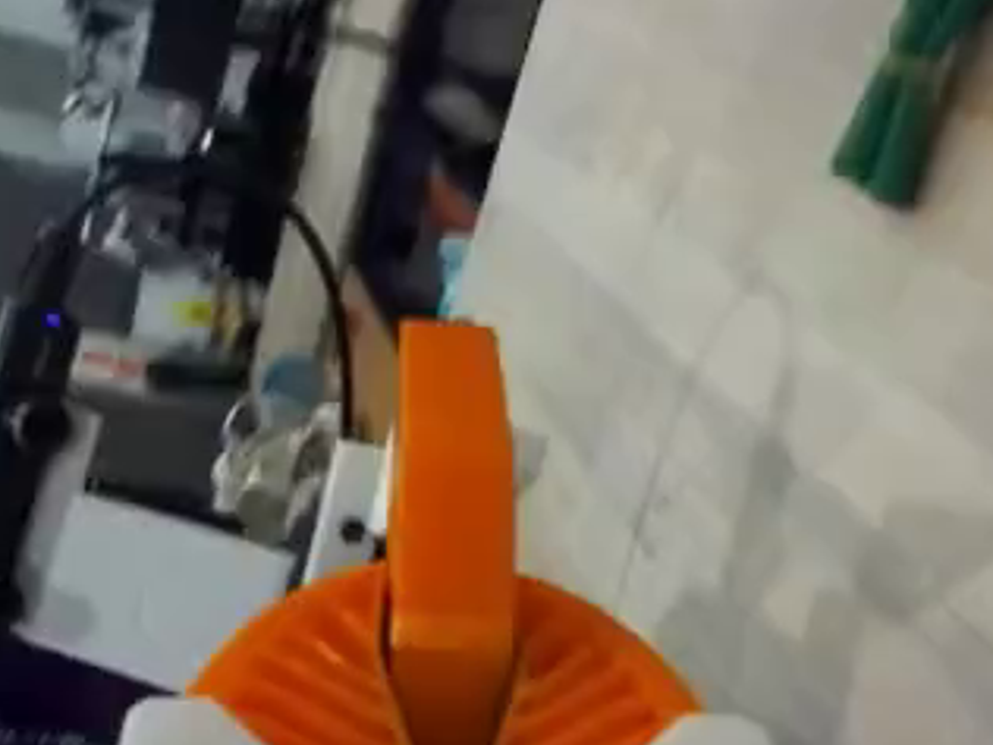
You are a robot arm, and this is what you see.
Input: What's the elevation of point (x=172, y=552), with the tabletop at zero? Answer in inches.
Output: 9.1 inches
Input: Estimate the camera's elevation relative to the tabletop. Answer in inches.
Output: 10.2 inches
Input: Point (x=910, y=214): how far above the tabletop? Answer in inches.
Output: 0.0 inches
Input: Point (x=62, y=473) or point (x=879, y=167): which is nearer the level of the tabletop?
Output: point (x=879, y=167)
